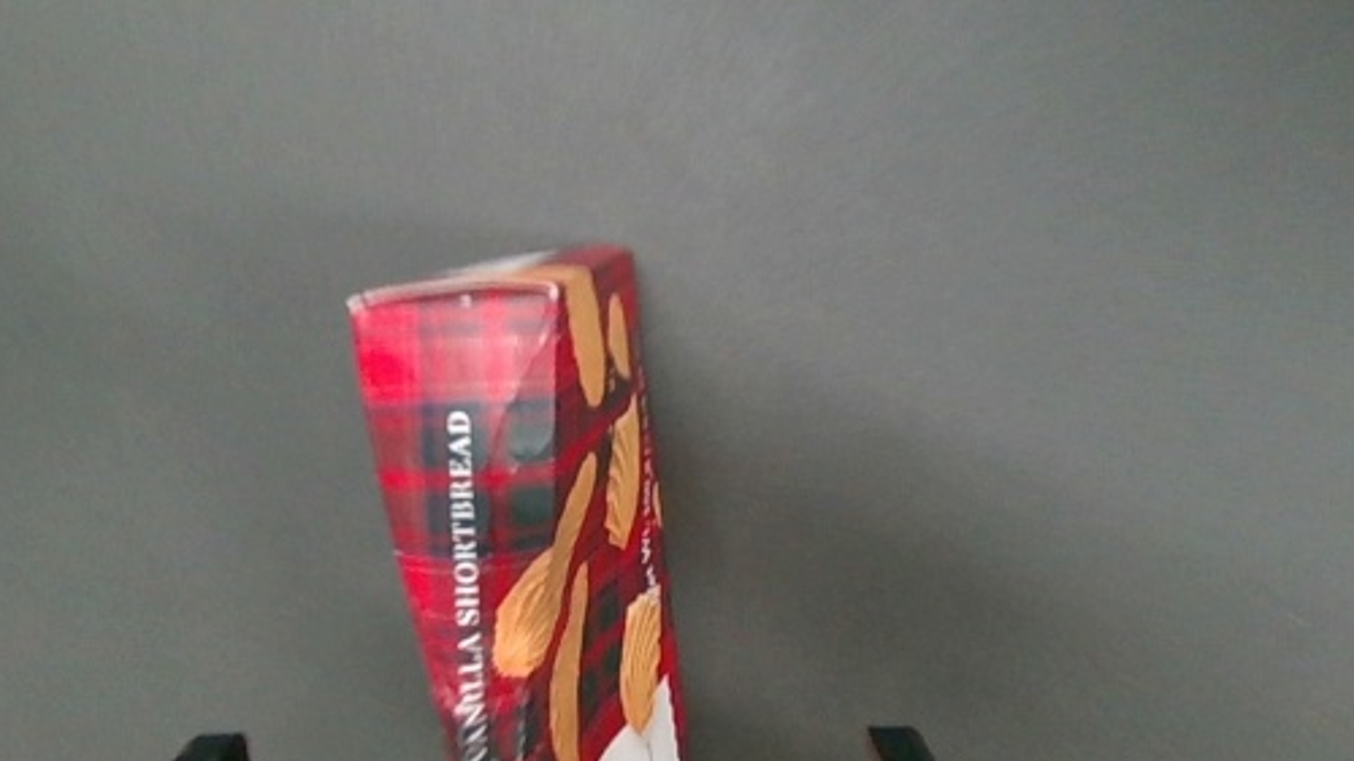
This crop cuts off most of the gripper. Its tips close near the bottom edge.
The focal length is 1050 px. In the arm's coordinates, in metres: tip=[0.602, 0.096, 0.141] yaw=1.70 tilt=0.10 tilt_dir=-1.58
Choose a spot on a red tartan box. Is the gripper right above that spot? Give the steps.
Red tartan box: at (502, 369)
Where the gripper would land: (620, 548)
Gap right in the picture ≈ -0.015 m
Gap up in the picture ≈ 0.053 m
Picture right, in the arm's axes = (cos(yaw), sin(yaw)) = (cos(1.70), sin(1.70)) = (-0.129, 0.992)
Picture up, in the arm's axes = (-sin(yaw), cos(yaw)) = (-0.992, -0.129)
Move = gap right × picture right + gap up × picture up = -0.015 × (-0.129, 0.992) + 0.053 × (-0.992, -0.129) = (-0.051, -0.022) m
Goal = tip + move = (0.602, 0.096) + (-0.051, -0.022) = (0.551, 0.074) m
Distance to move = √((-0.051)² + (-0.022)²) = 0.056 m
Lined up (within 0.02 m)? 0.056 ≥ 0.02, so no
